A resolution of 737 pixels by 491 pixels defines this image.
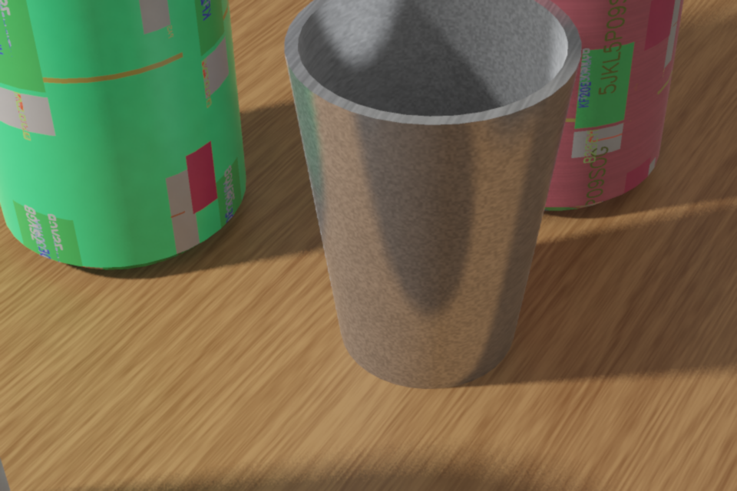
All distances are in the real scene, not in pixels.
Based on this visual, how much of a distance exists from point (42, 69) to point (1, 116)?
0.080 feet

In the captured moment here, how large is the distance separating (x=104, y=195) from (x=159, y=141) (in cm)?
2.1

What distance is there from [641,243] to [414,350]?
0.089 metres

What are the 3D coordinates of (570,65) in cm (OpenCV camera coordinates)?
(4.3, -3.9, 27.3)

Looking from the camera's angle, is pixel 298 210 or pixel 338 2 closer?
pixel 338 2

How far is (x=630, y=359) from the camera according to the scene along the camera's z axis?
0.327 metres

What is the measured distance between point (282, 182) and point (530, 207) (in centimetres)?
11.8

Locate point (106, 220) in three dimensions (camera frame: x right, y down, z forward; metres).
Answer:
(-0.070, -0.007, 0.339)

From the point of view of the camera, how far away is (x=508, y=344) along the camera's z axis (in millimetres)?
327

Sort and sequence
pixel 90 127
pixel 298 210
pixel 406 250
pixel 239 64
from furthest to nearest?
pixel 239 64 → pixel 298 210 → pixel 90 127 → pixel 406 250

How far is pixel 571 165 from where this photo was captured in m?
0.357

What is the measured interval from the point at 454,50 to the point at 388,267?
0.061m

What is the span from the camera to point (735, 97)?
0.419 metres

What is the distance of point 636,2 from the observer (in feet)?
1.076

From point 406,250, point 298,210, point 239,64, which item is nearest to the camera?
point 406,250

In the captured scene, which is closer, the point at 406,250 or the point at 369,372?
the point at 406,250

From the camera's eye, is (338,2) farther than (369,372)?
No

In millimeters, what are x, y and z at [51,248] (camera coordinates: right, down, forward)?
(-87, 1, 349)

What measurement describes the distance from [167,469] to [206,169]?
0.086 m

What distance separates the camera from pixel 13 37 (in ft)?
1.002

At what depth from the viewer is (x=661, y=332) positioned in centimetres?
33.5

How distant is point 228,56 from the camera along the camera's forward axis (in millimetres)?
341

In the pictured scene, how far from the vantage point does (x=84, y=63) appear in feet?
1.010
